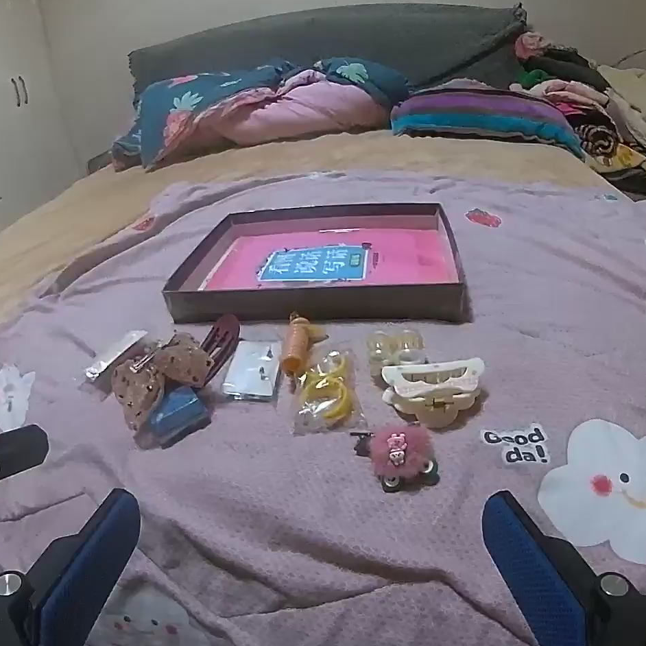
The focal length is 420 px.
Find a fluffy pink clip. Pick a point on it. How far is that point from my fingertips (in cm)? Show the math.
Where the fingertips would meet: pixel (315, 494), depth ≈ 12.9 cm
Fluffy pink clip: pixel (401, 448), depth ≈ 24.7 cm
Forward = object depth − fingertip depth = 24.7 − 12.9 = 11.8 cm
Right of the fingertips ≈ 5.3 cm
Down from the fingertips ≈ 0.6 cm
Total distance = √(forward² + right² + down²) = √(11.8² + 5.3² + 0.6²) = 12.9 cm
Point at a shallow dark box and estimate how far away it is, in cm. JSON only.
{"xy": [191, 293], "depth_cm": 41.0}
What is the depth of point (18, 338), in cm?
46.3
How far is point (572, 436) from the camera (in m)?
0.26
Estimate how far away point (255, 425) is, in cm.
30.4
